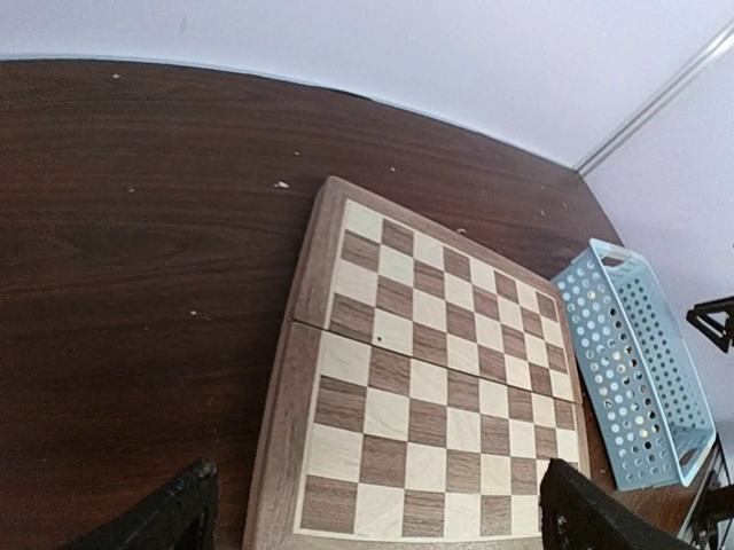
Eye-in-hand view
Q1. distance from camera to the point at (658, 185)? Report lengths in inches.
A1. Depth: 27.3 in.

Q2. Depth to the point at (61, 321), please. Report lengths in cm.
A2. That's 17.4 cm.

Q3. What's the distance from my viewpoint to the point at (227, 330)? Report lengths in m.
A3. Approximately 0.229 m.

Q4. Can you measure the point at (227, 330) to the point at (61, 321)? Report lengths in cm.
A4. I'd say 10.7 cm.

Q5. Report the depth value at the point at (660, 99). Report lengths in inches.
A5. Its depth is about 25.3 in.

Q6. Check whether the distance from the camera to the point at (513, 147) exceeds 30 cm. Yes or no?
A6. Yes.

